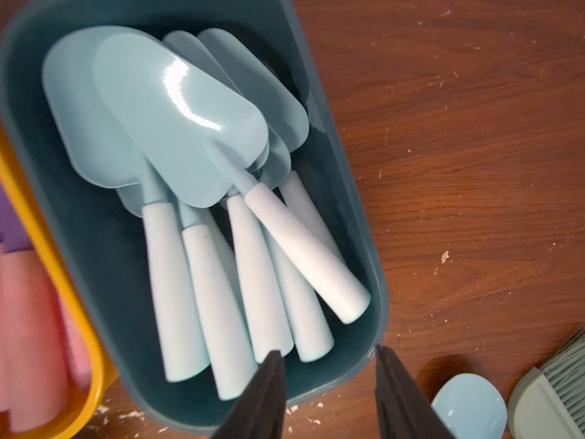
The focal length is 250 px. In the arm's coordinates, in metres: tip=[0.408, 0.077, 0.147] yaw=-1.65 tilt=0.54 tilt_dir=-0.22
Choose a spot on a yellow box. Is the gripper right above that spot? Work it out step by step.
Yellow box: at (45, 247)
Going straight down, the gripper lands at: (307, 313)
Error right in the image ~ -0.151 m
Error up in the image ~ 0.039 m
Image right, in the arm's axes = (cos(yaw), sin(yaw)) = (cos(-1.65), sin(-1.65)) = (-0.079, -0.997)
Image up, in the arm's axes = (-sin(yaw), cos(yaw)) = (0.997, -0.079)
Move = error right * image right + error up * image up = -0.151 * (-0.079, -0.997) + 0.039 * (0.997, -0.079) = (0.051, 0.147) m
Goal = tip + move = (0.408, 0.077) + (0.051, 0.147) = (0.459, 0.224) m
Length of the move = sqrt(0.051**2 + 0.147**2) = 0.156 m
Lined up (within 0.02 m)? 0.156 >= 0.02, so no
